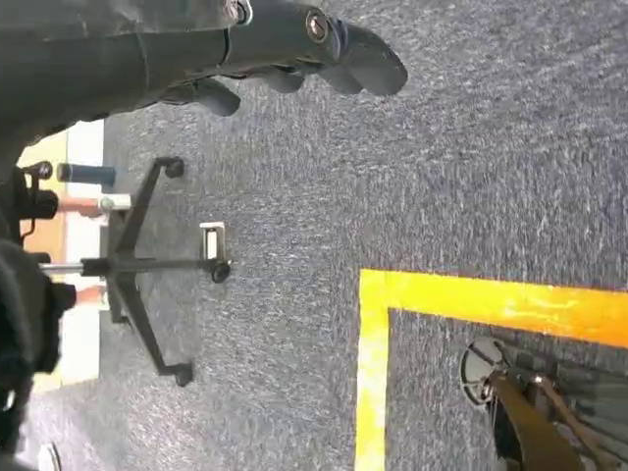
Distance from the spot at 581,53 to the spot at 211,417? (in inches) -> 43.9
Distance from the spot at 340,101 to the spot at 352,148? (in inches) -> 4.2
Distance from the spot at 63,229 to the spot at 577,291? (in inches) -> 71.8
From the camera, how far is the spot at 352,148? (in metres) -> 0.814
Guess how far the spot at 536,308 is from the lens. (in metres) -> 0.568
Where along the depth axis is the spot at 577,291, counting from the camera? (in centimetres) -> 53.4
